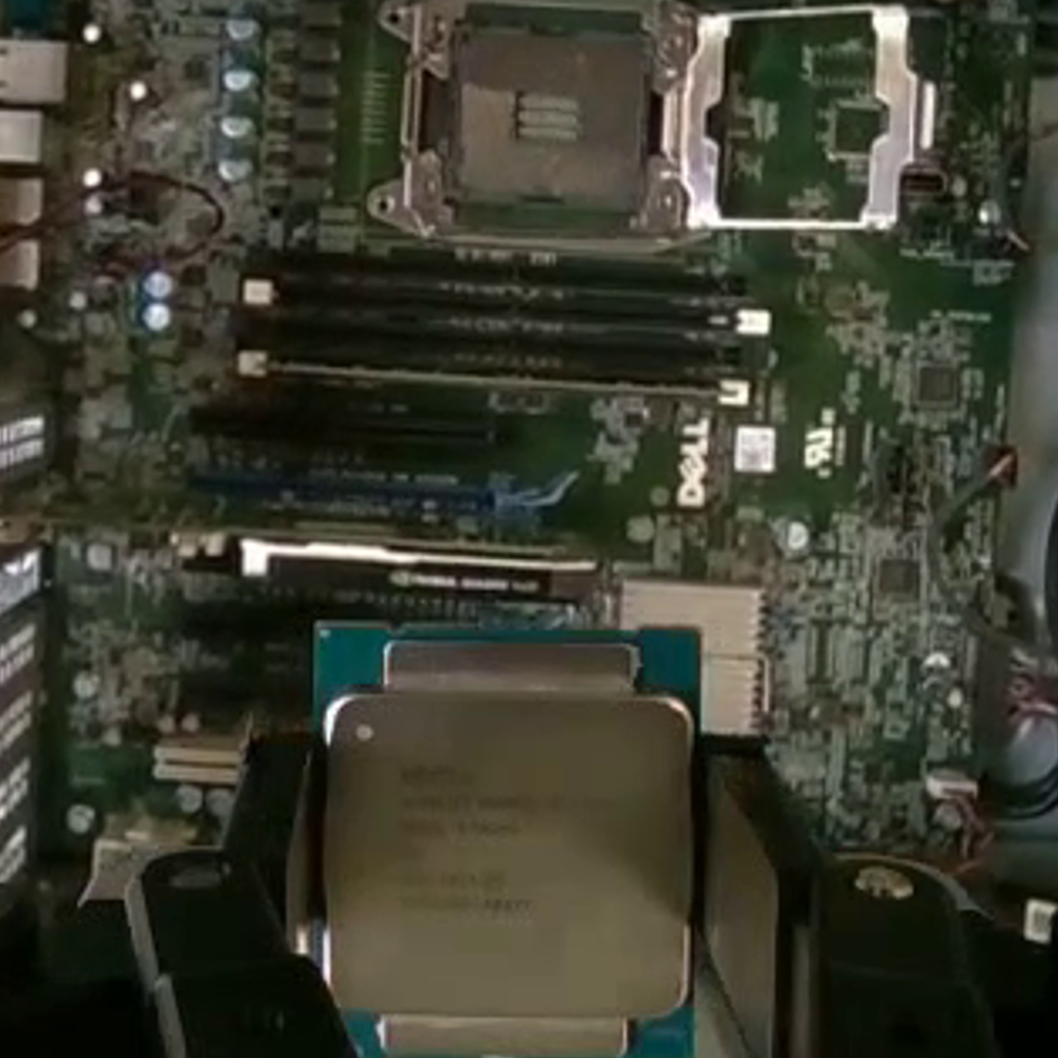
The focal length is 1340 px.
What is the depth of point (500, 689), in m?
0.157
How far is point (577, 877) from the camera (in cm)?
15.6
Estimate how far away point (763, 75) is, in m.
0.396
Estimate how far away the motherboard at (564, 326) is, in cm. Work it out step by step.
Real size ~ 29.9 cm
Edge pixels: (8, 326), (1009, 326)
Size in the image = 1009 - 8 = 1001 px
Depth = focal length * real size / size in the image = 1340 * 29.9 / 1001 = 40.0 cm
